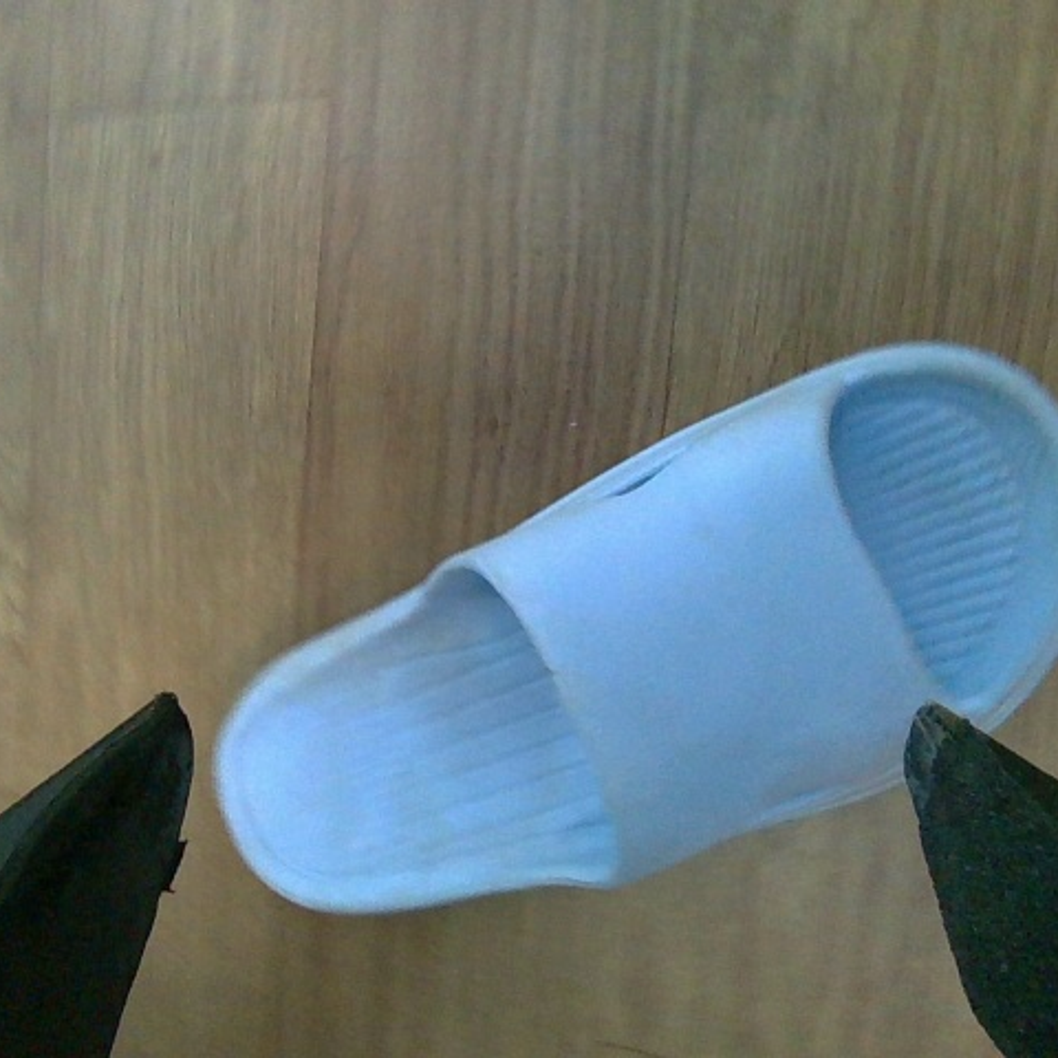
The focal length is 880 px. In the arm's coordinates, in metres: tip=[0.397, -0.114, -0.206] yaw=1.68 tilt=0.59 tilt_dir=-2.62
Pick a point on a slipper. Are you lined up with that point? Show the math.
Slipper: at (695, 655)
Going straight down, the gripper lands at: (602, 655)
Error right in the picture ≈ 0.018 m
Error up in the picture ≈ 0.000 m
Picture right, in the arm's axes = (cos(yaw), sin(yaw)) = (cos(1.68), sin(1.68)) = (-0.109, 0.994)
Picture up, in the arm's axes = (-sin(yaw), cos(yaw)) = (-0.994, -0.109)
Move = error right × picture right + error up × picture up = 0.018 × (-0.109, 0.994) + 0.000 × (-0.994, -0.109) = (-0.002, 0.018) m
Goal = tip + move = (0.397, -0.114) + (-0.002, 0.018) = (0.395, -0.096) m
Distance to move = √((-0.002)² + 0.018²) = 0.018 m
Lined up (within 0.02 m)? 0.018 < 0.02, so yes
